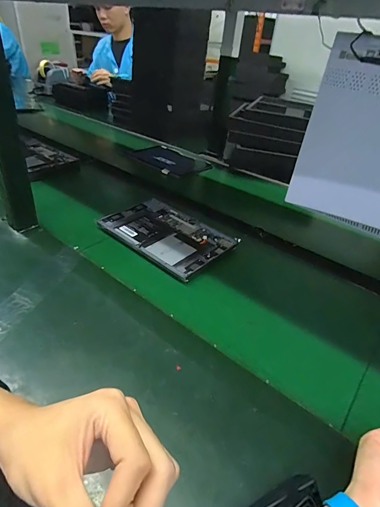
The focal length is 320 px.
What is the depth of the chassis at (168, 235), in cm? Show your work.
Endpoints: (97, 221), (240, 240)
True span ≈ 29.9 cm
Span in pixels = √((240 - 97)² + (240 - 221)²) = 144 px
Distance = focal length · true span / span in pixels = 320 · 29.9 / 144 = 66.4 cm
